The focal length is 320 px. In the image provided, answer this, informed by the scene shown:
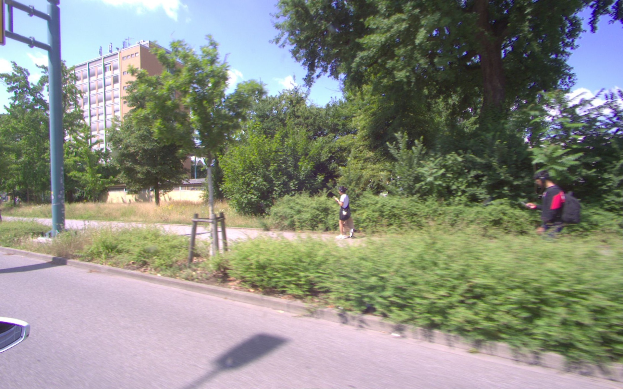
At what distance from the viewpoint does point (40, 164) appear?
3456cm

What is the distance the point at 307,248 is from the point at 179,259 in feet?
12.0

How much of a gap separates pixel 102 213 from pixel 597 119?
2602 cm

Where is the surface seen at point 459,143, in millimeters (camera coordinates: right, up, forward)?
(5645, 2105, 12147)

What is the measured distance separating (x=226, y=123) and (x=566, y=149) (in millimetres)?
8553

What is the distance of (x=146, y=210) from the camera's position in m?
21.0

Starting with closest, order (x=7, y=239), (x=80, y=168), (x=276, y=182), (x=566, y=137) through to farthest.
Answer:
(x=566, y=137) → (x=7, y=239) → (x=276, y=182) → (x=80, y=168)

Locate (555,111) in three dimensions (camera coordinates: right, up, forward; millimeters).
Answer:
(6375, 2229, 8315)

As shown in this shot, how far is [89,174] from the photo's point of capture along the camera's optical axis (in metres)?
29.9

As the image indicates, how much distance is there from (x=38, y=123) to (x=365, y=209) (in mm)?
42683

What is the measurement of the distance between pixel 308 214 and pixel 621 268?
9273 millimetres

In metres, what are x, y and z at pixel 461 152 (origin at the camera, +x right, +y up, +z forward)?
(4.67, 1.43, 9.97)

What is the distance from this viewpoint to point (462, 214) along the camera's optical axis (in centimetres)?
923

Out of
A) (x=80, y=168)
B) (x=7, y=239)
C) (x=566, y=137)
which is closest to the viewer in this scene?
(x=566, y=137)

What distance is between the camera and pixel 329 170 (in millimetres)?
23090

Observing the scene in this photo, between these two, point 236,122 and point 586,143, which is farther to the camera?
point 586,143

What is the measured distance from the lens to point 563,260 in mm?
3521

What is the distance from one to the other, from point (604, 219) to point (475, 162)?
10.9 feet

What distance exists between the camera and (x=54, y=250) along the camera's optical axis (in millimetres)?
8456

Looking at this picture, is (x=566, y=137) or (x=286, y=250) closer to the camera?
(x=286, y=250)

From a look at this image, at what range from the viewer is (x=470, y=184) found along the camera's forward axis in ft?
32.6

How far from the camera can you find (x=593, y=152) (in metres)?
8.72

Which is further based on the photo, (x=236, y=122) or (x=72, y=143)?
(x=72, y=143)
